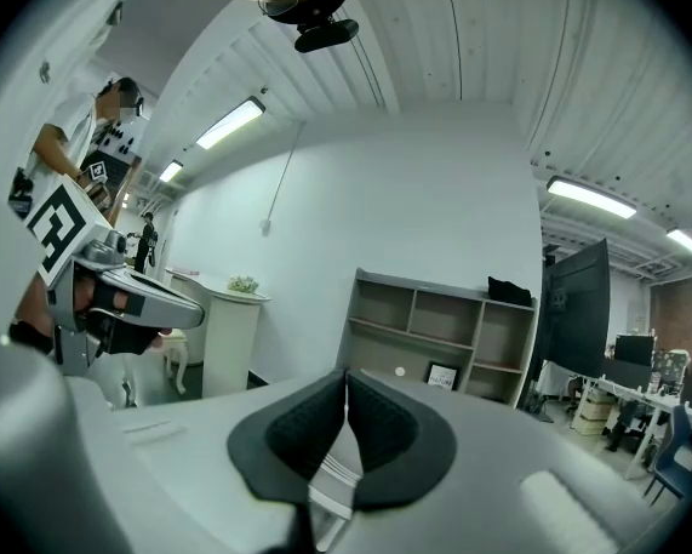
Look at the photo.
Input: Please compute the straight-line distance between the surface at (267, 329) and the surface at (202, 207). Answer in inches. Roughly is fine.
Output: Best guess: 96 in.
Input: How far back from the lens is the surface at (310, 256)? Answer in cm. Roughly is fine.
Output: Roughly 125 cm.
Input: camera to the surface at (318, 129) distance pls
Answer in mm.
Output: Its depth is about 1540 mm.
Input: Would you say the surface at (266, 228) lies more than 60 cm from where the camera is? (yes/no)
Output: Yes.
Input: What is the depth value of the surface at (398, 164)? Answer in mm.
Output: Roughly 1103 mm.
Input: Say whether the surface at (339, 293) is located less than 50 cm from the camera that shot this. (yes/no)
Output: No.
